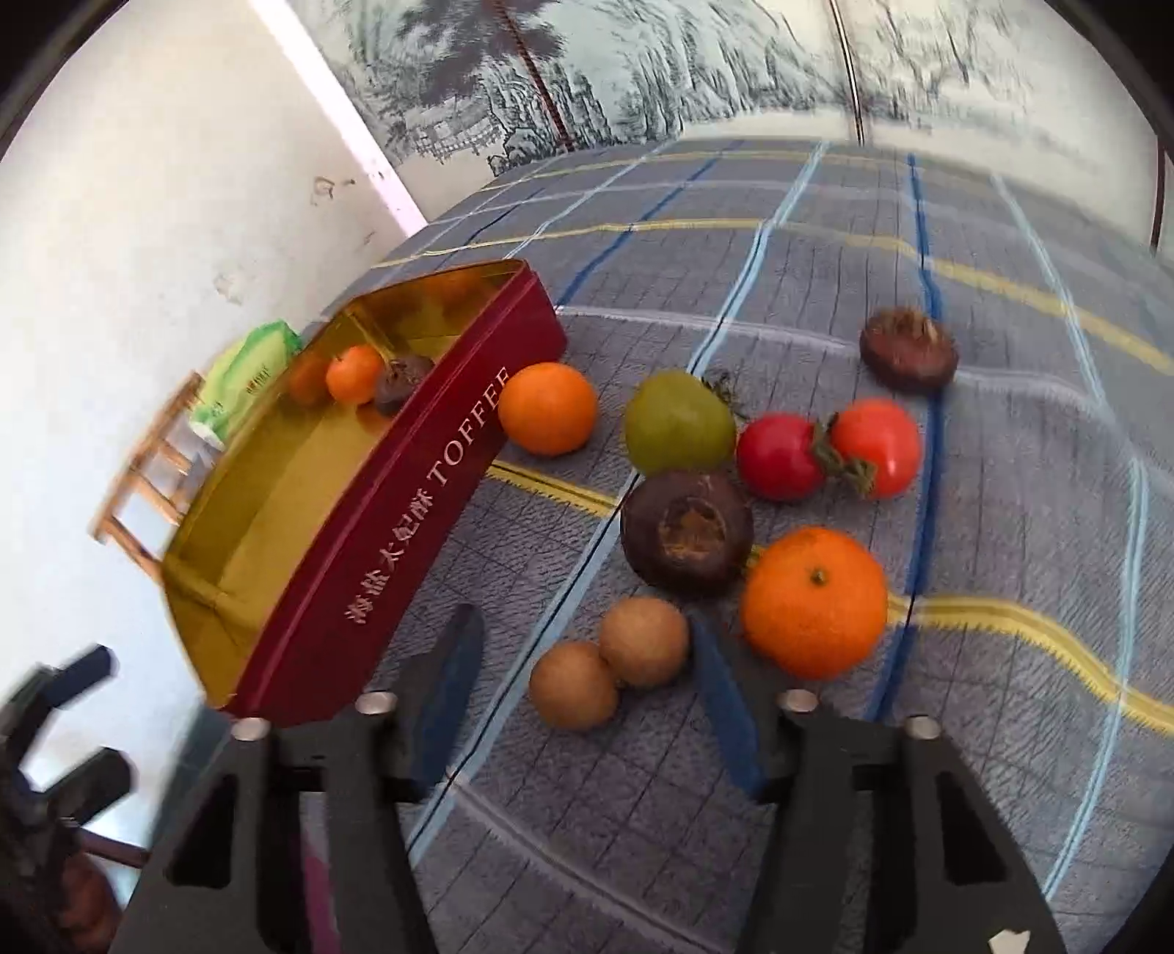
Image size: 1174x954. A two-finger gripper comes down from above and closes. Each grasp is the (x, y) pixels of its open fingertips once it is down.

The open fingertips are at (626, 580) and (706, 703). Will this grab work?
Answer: No

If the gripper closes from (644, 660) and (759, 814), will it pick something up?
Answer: No

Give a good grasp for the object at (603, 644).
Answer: [[578, 613], [659, 736]]

